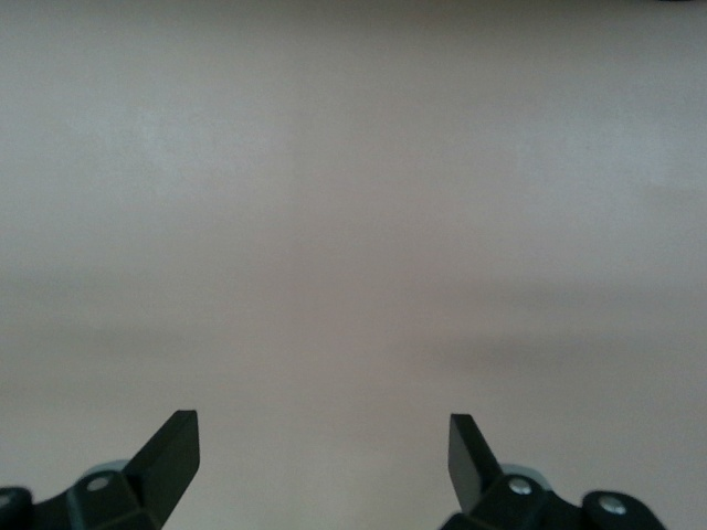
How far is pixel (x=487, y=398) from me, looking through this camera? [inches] 23.7in
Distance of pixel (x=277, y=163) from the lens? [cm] 55.8cm
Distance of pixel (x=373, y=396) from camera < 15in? no
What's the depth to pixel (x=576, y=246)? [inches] 22.4in
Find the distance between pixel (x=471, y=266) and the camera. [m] 0.575m
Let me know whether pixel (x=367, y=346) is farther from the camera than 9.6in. yes
